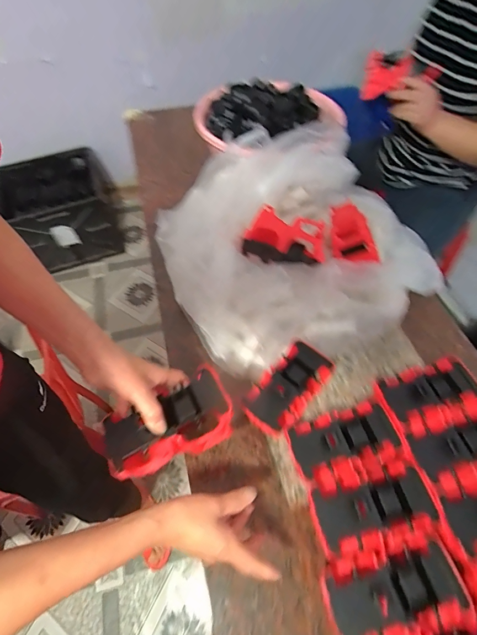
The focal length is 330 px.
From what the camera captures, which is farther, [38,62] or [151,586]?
[38,62]

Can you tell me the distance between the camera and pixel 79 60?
1.498 m

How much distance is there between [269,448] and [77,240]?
1327mm

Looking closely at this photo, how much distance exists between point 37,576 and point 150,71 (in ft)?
5.799

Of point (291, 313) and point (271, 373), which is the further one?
point (291, 313)

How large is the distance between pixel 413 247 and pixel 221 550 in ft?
2.173

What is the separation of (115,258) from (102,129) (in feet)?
2.123

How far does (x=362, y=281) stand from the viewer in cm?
60.8

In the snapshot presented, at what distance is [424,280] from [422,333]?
4.27 inches

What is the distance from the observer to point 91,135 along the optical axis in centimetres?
167.7

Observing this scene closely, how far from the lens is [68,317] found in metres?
0.367

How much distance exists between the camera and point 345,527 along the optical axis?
1.298ft

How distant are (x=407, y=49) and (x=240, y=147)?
60.8 centimetres

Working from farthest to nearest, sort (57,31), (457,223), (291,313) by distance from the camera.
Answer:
(57,31) > (457,223) > (291,313)

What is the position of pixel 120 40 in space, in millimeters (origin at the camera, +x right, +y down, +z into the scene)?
(-503, -1184, 1415)

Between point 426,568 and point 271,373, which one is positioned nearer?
point 426,568

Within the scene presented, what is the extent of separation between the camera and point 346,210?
27.70 inches

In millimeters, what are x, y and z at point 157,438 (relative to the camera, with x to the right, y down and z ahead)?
(-96, 143, 391)

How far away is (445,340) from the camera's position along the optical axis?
66.1 centimetres

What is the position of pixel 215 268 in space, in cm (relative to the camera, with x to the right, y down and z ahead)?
(-4.3, -9.0, 60.1)

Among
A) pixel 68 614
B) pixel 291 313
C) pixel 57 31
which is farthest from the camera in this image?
pixel 57 31

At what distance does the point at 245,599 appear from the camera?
438mm

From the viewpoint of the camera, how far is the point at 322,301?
0.613 meters
